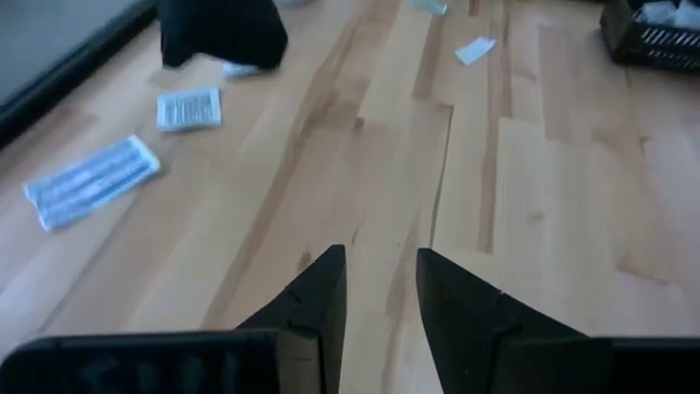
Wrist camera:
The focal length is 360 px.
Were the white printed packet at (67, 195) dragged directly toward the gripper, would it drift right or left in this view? right
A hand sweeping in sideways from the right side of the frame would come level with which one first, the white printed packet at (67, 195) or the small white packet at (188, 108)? the small white packet
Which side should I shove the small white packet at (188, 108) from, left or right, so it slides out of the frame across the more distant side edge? left
